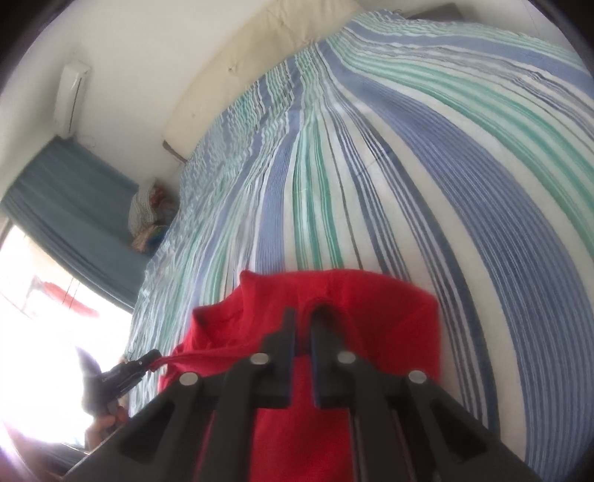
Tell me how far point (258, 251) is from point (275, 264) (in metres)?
0.054

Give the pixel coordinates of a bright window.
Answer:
[33,334]

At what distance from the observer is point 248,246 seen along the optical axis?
30.4cm

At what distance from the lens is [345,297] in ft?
0.428

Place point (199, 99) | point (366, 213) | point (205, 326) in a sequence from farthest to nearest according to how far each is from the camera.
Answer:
point (199, 99) → point (205, 326) → point (366, 213)

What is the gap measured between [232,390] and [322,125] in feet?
1.284

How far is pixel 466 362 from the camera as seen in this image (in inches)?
3.17

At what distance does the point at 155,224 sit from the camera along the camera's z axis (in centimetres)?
180.2

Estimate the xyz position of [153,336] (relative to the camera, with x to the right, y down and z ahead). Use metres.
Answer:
(-0.408, 0.225, 0.514)

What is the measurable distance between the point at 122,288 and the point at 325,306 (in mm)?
1998

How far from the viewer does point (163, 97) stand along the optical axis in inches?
45.60

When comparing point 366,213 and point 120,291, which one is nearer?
point 366,213

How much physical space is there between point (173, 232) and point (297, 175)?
3.389 ft

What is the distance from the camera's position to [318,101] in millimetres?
474

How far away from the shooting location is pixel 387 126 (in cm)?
20.8

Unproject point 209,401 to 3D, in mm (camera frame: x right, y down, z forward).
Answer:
(-30, 49, 61)

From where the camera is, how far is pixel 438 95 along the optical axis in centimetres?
16.7

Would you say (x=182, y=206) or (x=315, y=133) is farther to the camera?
(x=182, y=206)
